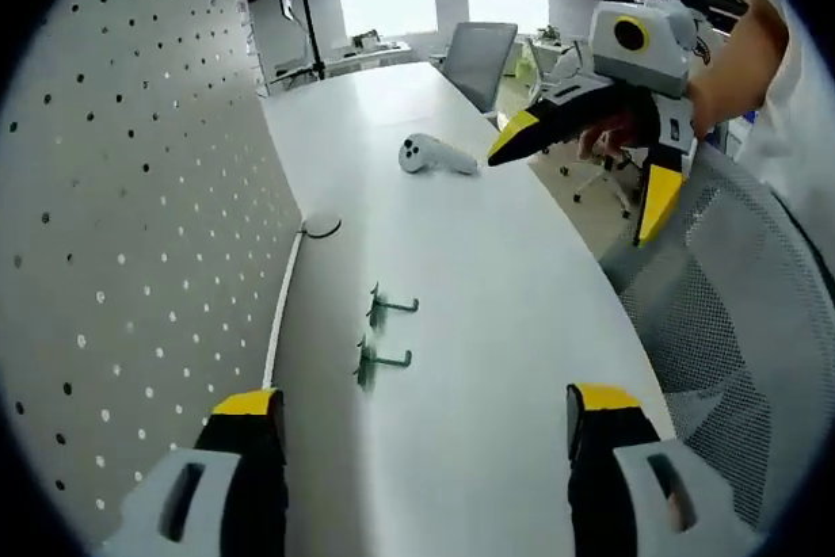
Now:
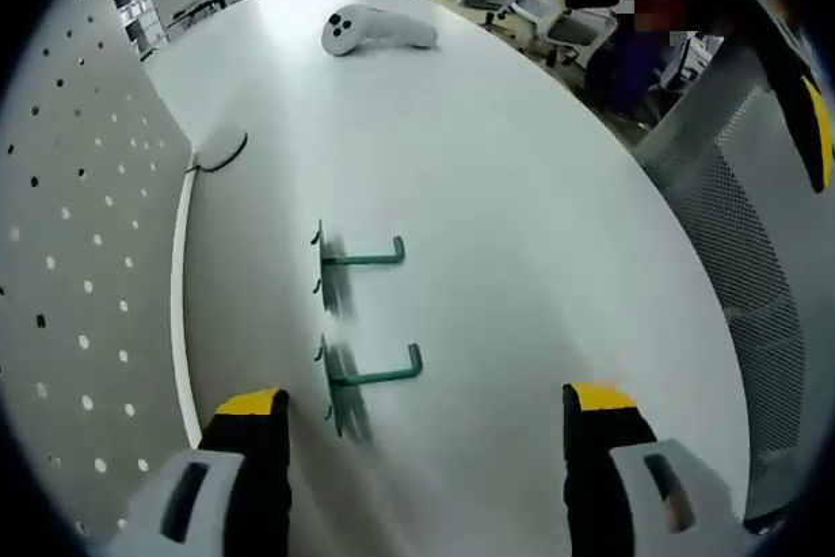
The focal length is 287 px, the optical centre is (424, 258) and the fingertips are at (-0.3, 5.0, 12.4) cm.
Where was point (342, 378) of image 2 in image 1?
[368, 358]
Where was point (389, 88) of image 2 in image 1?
[437, 207]
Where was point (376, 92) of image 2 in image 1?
[428, 208]
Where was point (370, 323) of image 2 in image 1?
[392, 339]
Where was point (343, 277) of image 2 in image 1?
[383, 314]
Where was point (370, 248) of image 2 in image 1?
[400, 302]
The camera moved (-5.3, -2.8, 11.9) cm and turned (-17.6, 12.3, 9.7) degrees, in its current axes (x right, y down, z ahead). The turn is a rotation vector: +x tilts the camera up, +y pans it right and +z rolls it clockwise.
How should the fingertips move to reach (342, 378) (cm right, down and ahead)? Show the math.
Match in image 1: (368, 358)
Lens distortion: small
Corrected for the turn = (368, 358) rotated by (17.6, -12.3, -9.7) degrees = (317, 282)
Parallax in y = 282 - 378 = -96 px
Pixels from centre = 282 - 258 = 24 px
Depth = (focal length × move down - pixels from centre × move ahead) / parallax = (287 × (-2.8) - 24 × 11.9) / (-96) = (-803.6 - 285.6) / (-96) = -1089.2 / (-96) = 11.3 cm
Right of the camera ≈ -3.6 cm
Down from the camera ≈ 5.3 cm
From the fingertips = (right, down, depth) - fingertips = (-3.6, 5.3, 11.3) - (-0.3, 5.0, 12.4) = (-3.3, 0.3, -1.1) cm
If I closed now, would that point be between the fingertips? maybe
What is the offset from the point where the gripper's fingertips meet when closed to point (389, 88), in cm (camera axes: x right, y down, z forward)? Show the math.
Match in image 1: (437, 207)
Lens distortion: too large to triangulate
Depth by eye ≈ 21.4 cm
Right of the camera ≈ -3.0 cm
Down from the camera ≈ -14.5 cm
From the fingertips = (right, down, depth) - fingertips = (-3.0, -14.5, 21.4) - (-0.3, 5.0, 12.4) = (-2.7, -19.5, 9.0) cm
If I closed now, would that point be between the fingertips? no
